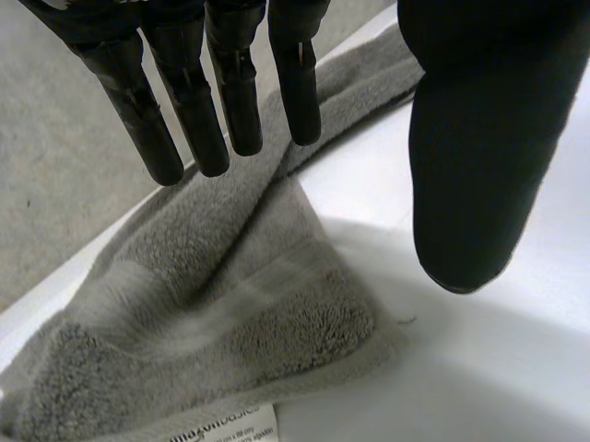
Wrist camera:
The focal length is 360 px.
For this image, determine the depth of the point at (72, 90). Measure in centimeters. Roughly 54.9 centimeters.
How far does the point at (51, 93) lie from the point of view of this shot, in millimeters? Roughly 535 millimeters.
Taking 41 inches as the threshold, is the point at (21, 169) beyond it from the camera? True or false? False.
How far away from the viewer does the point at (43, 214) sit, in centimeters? Roughly 55.1 centimeters.
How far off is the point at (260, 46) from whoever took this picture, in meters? Roughly 0.707 meters.
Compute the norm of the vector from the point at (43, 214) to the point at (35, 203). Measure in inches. Roughly 0.7 inches.
